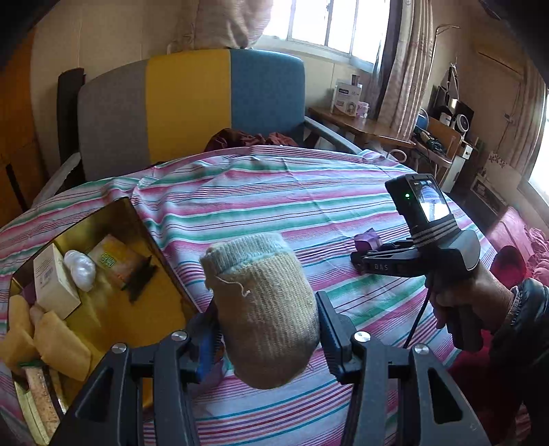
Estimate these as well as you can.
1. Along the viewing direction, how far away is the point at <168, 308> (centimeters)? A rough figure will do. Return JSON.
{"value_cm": 21}
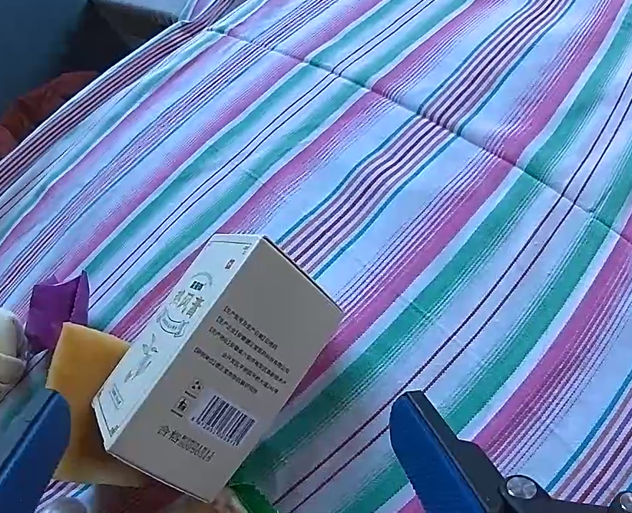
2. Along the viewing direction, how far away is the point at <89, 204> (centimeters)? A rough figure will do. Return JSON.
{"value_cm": 31}
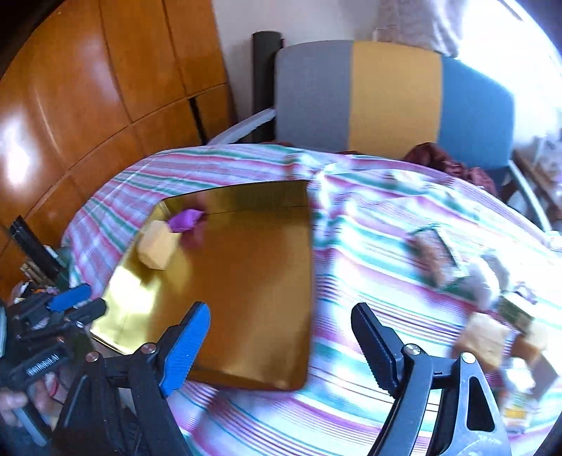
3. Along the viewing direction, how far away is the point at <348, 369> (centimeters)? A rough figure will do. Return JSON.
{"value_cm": 18}
